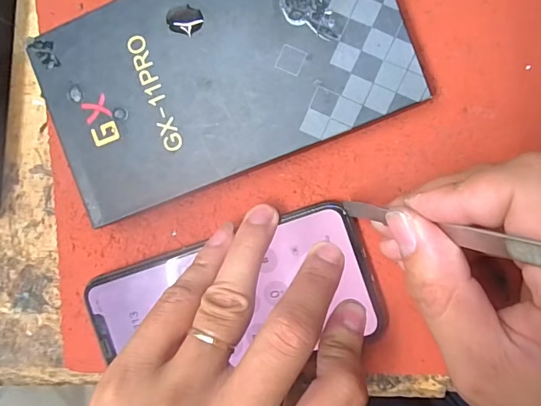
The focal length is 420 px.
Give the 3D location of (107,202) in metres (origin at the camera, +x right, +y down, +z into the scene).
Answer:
(-0.078, -0.002, 0.217)

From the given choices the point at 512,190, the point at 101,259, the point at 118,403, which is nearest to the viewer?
the point at 512,190

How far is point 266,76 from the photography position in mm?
189

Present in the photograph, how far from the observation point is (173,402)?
0.159 meters

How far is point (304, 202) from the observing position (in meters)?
0.211

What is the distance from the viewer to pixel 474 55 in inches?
7.17

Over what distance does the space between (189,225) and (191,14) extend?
10.3 centimetres

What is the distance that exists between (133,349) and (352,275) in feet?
0.317

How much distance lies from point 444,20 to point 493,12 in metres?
0.022

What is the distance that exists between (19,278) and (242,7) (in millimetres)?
193

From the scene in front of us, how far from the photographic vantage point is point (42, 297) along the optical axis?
0.254 meters

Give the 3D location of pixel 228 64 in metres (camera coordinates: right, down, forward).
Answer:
(-0.019, -0.064, 0.193)

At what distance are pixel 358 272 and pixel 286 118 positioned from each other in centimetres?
8.0

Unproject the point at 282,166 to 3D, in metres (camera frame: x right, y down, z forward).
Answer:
(0.007, -0.019, 0.210)

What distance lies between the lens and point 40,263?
25.2 centimetres

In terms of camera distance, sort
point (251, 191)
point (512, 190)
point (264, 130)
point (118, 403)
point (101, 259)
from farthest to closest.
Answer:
point (101, 259) → point (251, 191) → point (264, 130) → point (118, 403) → point (512, 190)

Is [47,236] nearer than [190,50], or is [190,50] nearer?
[190,50]

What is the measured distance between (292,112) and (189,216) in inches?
3.07

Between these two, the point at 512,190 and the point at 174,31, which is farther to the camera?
the point at 174,31

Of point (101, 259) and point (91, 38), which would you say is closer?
point (91, 38)

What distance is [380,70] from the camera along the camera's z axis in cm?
17.8

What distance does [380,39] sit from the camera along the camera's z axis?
0.176 m

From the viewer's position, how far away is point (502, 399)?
0.448 ft
